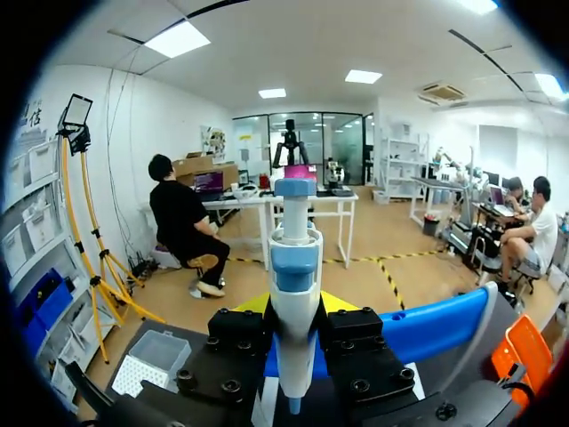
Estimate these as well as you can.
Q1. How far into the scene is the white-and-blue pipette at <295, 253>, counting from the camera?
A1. 8 cm.

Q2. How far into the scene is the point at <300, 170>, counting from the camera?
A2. 191 cm.

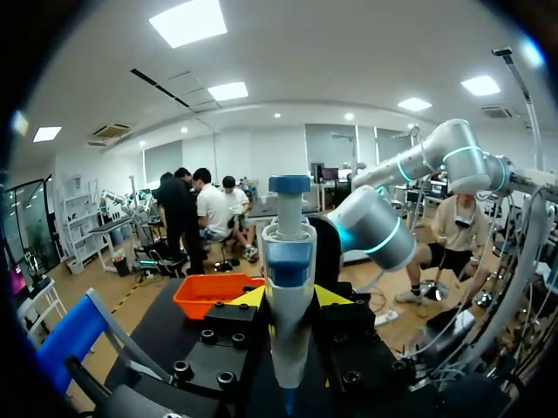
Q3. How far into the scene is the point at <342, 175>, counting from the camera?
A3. 550 cm.

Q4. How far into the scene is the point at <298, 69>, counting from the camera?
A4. 197 cm.

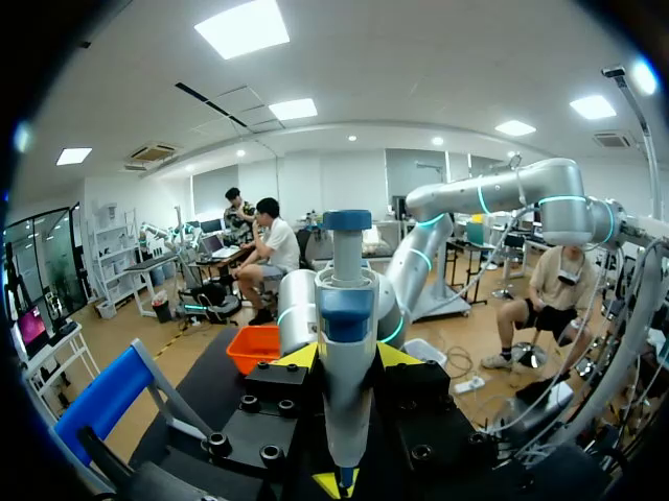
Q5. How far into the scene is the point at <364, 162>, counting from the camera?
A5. 491 cm.

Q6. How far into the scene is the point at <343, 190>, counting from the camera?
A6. 505 cm.

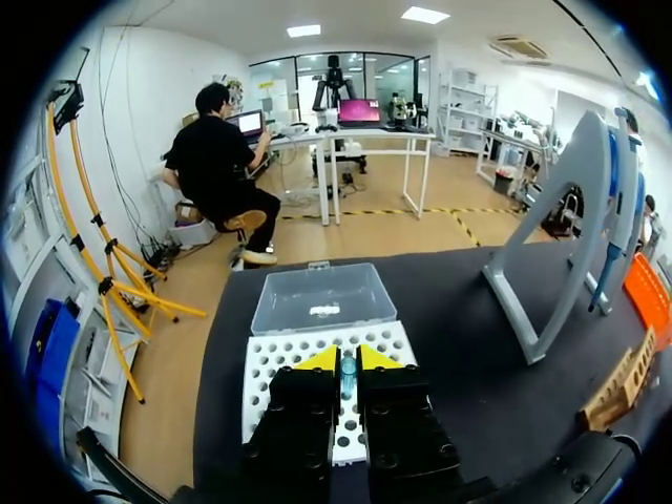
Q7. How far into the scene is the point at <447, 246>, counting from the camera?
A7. 157 cm.

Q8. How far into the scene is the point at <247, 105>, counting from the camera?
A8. 355 cm.

